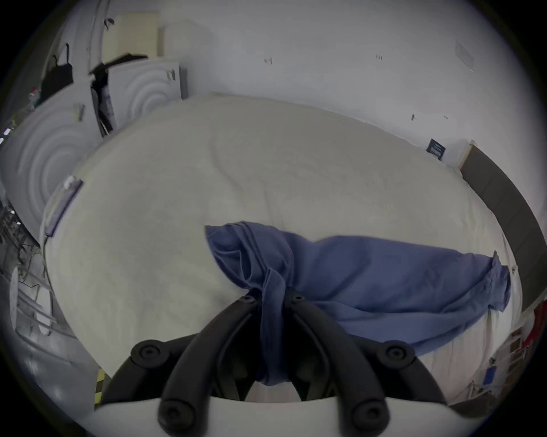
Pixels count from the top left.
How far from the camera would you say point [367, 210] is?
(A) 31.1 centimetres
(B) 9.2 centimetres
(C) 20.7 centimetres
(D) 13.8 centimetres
C
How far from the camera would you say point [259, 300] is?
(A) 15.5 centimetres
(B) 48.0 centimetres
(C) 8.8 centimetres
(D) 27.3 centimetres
C
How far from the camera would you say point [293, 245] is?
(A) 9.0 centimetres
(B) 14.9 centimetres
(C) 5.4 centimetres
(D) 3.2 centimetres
B
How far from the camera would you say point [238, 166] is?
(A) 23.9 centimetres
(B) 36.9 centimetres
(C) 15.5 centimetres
A
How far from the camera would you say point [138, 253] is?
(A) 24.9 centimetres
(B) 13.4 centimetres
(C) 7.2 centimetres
B
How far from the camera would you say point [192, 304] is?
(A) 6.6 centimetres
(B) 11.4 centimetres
B
